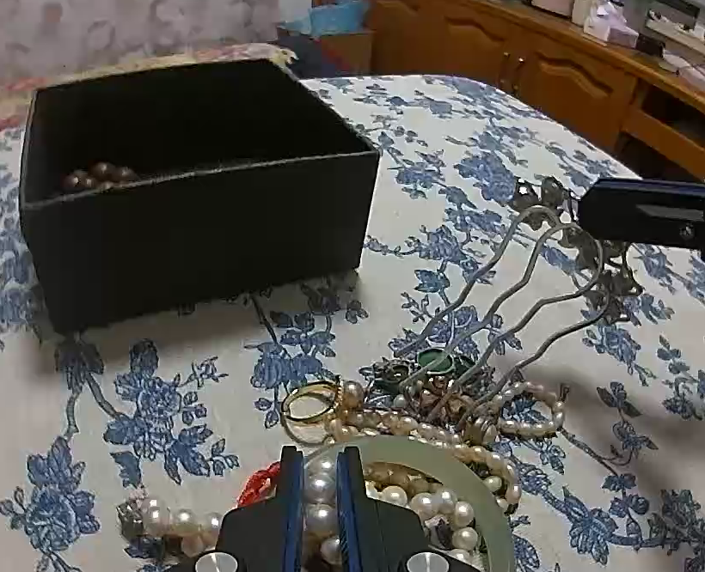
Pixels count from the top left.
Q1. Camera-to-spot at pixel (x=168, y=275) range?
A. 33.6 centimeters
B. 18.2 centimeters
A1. B

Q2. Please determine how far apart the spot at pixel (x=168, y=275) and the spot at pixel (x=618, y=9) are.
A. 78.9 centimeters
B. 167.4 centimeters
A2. B

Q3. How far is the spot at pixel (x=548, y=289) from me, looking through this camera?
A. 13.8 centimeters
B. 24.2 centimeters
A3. B

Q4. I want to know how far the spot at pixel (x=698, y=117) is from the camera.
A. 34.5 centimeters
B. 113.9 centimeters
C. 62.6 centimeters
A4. B

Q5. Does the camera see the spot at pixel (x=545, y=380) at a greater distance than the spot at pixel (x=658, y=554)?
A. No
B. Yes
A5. B

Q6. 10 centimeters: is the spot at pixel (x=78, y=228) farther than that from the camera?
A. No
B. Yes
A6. B

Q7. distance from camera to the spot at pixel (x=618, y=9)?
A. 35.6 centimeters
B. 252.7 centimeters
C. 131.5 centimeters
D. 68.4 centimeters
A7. C

